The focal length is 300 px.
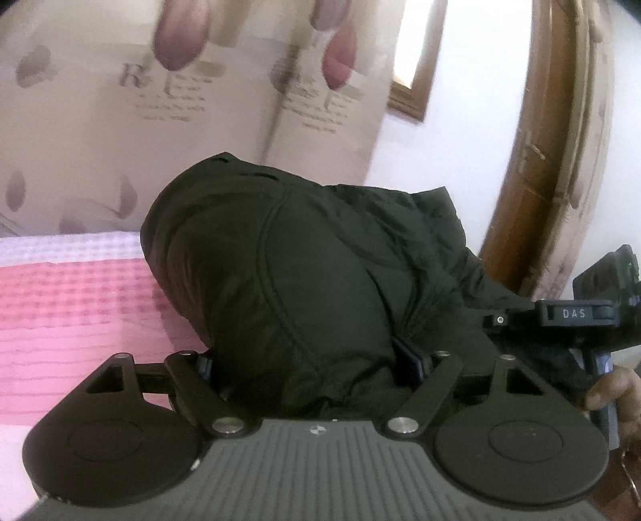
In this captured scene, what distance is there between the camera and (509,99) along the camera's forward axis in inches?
29.60

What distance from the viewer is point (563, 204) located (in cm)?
102.3

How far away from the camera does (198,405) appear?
0.07 metres

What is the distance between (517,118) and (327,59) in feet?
2.68

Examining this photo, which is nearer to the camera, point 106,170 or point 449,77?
point 106,170

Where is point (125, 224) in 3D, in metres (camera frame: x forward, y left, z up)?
(0.458, 0.362, 0.084)

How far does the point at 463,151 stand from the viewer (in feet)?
2.50

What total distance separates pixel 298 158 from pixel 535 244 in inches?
49.82

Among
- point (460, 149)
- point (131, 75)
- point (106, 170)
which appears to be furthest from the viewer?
point (460, 149)

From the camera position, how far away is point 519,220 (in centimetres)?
106.5

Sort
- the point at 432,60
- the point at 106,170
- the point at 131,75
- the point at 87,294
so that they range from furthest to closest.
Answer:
1. the point at 432,60
2. the point at 106,170
3. the point at 131,75
4. the point at 87,294

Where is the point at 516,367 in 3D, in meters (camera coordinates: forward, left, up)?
(0.081, -0.065, -0.033)

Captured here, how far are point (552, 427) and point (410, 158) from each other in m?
0.74

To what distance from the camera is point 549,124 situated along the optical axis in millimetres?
914

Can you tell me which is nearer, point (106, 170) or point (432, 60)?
point (106, 170)

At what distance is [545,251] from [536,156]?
0.45 metres

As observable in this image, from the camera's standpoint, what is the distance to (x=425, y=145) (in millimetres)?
696

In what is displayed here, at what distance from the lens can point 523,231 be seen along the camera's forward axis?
1111 millimetres

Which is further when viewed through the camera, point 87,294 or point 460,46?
point 460,46

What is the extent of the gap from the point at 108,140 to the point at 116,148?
0.97 inches

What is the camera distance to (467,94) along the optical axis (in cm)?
67.5

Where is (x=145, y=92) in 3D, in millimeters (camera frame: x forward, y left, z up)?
(338, 272, 274)

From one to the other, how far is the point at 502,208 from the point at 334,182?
75.0 centimetres
